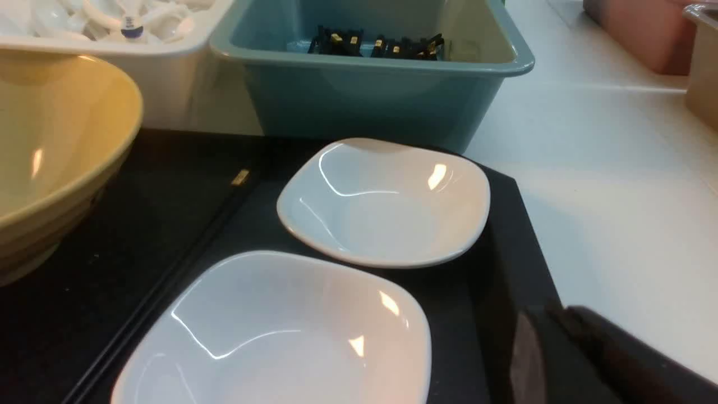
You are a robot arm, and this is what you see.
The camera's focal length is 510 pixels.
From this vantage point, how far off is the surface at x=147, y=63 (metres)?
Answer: roughly 0.353 metres
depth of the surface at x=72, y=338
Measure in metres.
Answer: roughly 0.261 metres
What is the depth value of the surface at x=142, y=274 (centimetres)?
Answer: roughly 29.8 centimetres
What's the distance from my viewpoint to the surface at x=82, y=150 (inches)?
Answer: roughly 13.0 inches
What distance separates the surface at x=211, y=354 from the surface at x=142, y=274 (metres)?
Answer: roughly 0.085 metres
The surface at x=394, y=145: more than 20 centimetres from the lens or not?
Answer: yes
